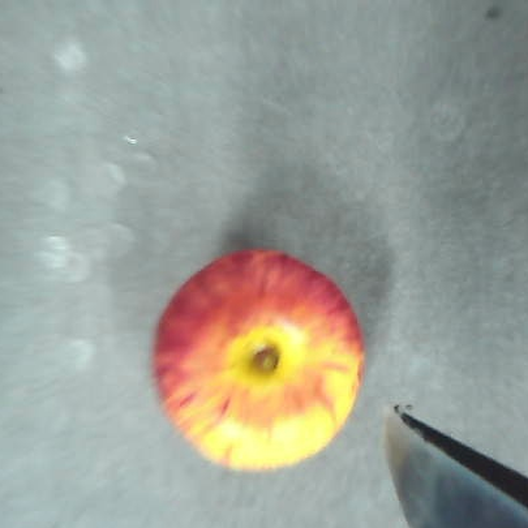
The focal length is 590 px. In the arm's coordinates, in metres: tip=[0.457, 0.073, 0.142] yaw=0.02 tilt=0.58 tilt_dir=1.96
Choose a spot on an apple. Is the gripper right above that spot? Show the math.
Apple: at (260, 359)
Spot straight below the gripper: (226, 420)
Offset right in the picture ≈ 0.010 m
Offset up in the picture ≈ 0.020 m
Picture right, in the arm's axes = (cos(yaw), sin(yaw)) = (cos(0.02), sin(0.02)) = (1.000, 0.020)
Picture up, in the arm's axes = (-sin(yaw), cos(yaw)) = (-0.020, 1.000)
Move = offset right × picture right + offset up × picture up = 0.010 × (1.000, 0.020) + 0.020 × (-0.020, 1.000) = (0.010, 0.020) m
Target = tip + move = (0.457, 0.073) + (0.010, 0.020) = (0.467, 0.093) m
Length of the move = √(0.010² + 0.020²) = 0.022 m
Lined up (within 0.02 m)? 0.022 ≥ 0.02, so no
